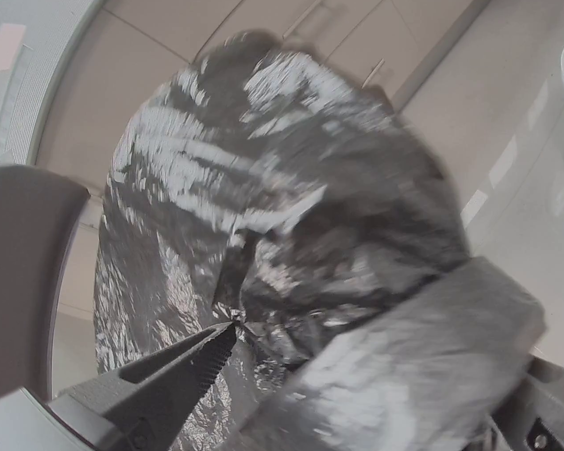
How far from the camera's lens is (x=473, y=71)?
46.6 centimetres

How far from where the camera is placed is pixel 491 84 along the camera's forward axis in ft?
1.35

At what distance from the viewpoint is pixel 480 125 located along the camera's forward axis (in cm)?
42.5

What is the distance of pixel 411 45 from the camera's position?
1.514ft

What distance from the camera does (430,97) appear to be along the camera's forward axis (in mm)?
583

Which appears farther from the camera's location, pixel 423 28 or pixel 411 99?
pixel 411 99

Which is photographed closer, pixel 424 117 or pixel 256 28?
pixel 256 28

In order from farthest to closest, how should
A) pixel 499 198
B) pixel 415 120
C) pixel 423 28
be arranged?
pixel 415 120 > pixel 423 28 > pixel 499 198

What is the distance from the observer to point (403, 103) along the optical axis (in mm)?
630

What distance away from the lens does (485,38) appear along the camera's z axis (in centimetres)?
44.1

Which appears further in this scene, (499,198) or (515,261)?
(499,198)

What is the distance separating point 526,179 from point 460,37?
2.134 feet

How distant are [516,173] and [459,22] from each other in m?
0.57

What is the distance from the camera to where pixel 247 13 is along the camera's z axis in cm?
35.5

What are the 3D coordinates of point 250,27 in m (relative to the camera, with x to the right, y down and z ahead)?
(-0.083, -0.391, 0.373)

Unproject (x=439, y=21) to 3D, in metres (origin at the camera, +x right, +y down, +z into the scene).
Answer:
(0.432, -0.621, 0.423)

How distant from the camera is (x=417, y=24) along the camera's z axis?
0.42m

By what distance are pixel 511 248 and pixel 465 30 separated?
83.4 cm

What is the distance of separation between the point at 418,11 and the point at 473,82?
27.6 cm

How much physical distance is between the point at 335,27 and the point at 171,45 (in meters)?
0.35

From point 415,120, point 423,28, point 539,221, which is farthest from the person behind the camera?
point 415,120

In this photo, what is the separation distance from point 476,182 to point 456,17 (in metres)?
0.57

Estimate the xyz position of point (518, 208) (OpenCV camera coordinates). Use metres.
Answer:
(0.485, -0.032, 0.316)
